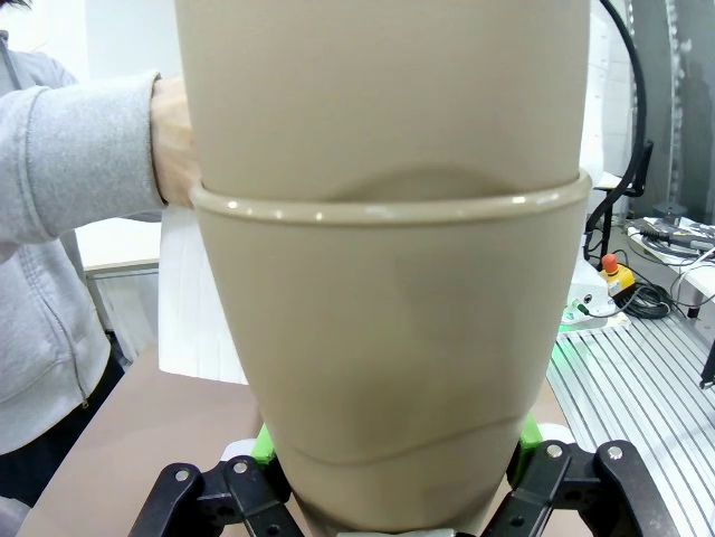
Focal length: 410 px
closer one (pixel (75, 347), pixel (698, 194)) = pixel (75, 347)
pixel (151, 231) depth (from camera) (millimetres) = 1312
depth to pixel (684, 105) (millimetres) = 2248
